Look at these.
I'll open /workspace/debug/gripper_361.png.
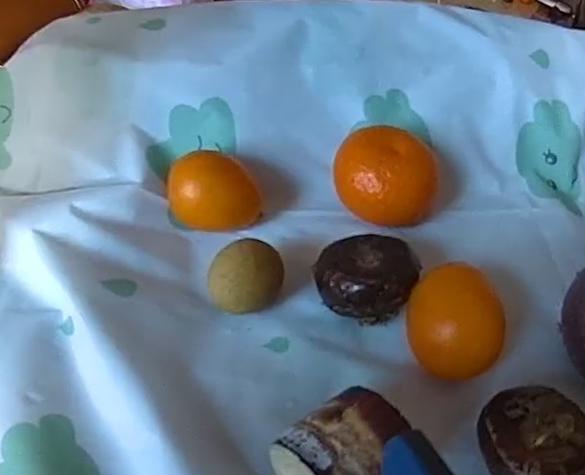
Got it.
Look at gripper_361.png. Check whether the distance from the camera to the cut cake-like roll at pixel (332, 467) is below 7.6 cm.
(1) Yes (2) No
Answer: (2) No
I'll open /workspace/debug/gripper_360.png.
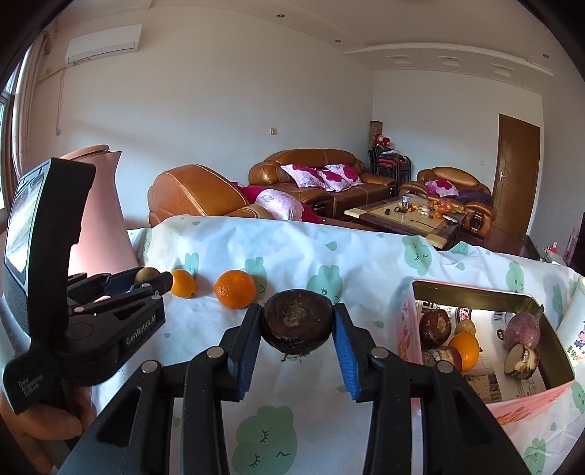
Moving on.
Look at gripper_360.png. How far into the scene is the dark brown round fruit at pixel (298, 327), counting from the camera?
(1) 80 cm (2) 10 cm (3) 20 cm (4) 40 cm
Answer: (2) 10 cm
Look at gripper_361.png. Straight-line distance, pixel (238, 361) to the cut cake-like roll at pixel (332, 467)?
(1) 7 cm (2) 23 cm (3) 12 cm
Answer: (1) 7 cm
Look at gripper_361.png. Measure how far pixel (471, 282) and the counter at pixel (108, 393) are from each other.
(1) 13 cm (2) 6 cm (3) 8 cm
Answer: (1) 13 cm
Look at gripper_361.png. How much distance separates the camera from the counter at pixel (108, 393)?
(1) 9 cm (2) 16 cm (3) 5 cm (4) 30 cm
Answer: (2) 16 cm
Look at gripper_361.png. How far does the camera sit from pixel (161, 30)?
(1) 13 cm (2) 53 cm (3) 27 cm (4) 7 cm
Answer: (3) 27 cm
